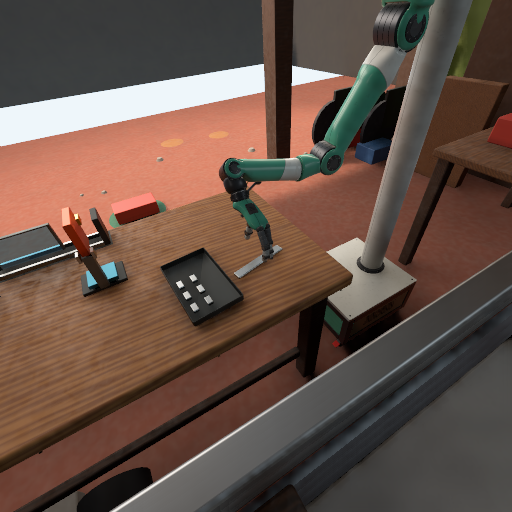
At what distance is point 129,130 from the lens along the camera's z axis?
15.752 ft

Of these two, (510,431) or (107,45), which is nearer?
(510,431)

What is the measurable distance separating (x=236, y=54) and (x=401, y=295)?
967.5 cm

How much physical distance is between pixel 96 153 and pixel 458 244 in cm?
463.0

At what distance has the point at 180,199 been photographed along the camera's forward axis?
2948mm

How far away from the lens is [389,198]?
4.234 ft

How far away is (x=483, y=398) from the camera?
0.754 m

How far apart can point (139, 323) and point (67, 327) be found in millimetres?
229

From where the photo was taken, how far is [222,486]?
451 millimetres

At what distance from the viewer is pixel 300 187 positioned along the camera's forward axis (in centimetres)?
297.8

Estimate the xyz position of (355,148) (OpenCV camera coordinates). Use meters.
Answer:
(1.316, -1.422, 3.644)

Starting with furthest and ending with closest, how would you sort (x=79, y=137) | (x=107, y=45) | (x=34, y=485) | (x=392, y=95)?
1. (x=107, y=45)
2. (x=79, y=137)
3. (x=392, y=95)
4. (x=34, y=485)

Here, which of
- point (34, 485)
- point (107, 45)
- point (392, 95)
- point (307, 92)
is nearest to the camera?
point (34, 485)

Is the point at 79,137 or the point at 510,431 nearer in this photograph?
the point at 510,431

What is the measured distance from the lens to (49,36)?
21.106ft

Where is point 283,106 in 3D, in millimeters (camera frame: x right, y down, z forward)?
(289, -1569, 2892)

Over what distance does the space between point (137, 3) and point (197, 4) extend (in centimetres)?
157.1

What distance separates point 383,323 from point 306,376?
599mm

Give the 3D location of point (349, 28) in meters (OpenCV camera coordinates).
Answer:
(2.173, -5.288, 6.406)

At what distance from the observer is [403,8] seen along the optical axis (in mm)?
764

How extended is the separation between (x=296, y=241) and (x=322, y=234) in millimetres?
1327

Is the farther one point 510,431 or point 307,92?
point 307,92

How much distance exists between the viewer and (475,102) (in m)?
2.354
